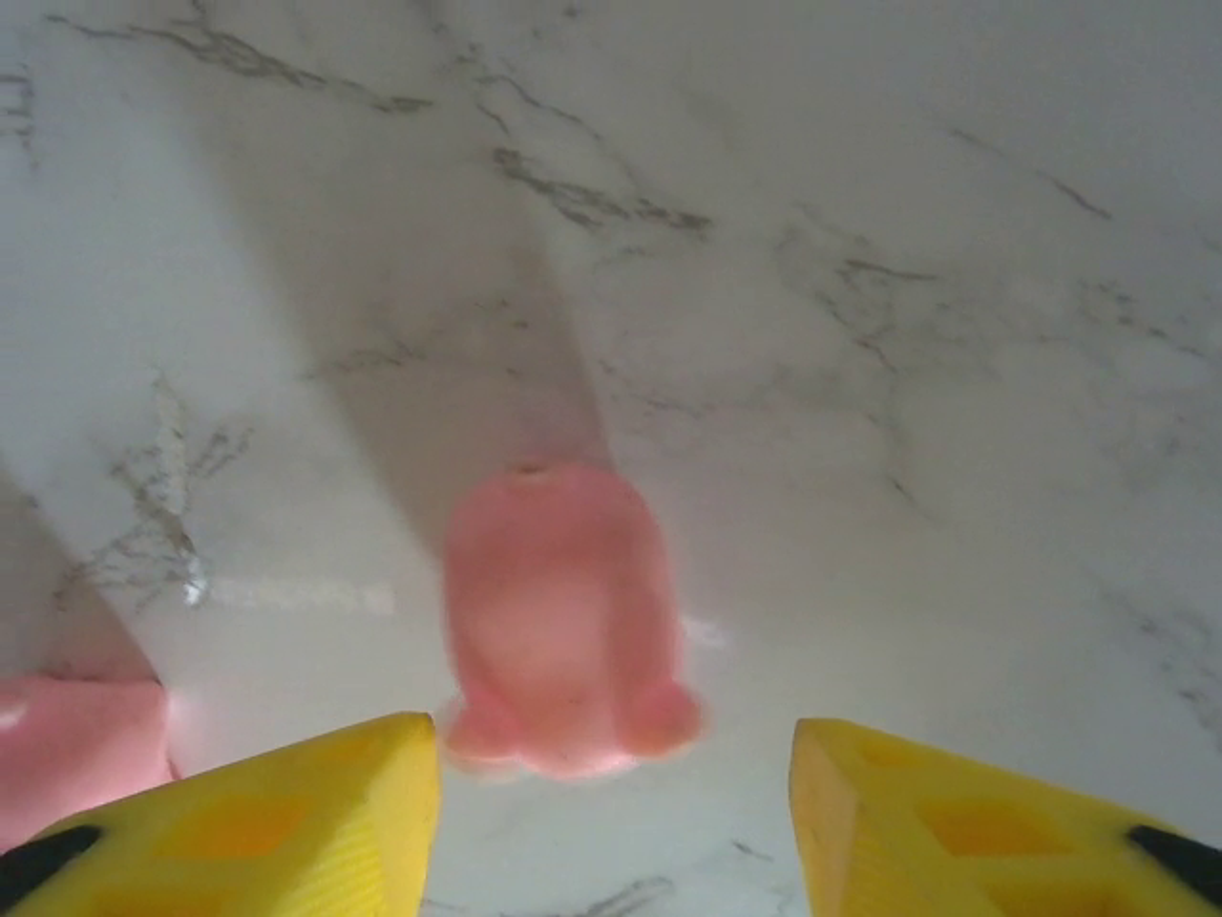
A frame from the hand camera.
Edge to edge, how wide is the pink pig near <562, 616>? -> Approximately 3.0 cm.
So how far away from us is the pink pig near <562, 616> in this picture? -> Approximately 9.0 cm.
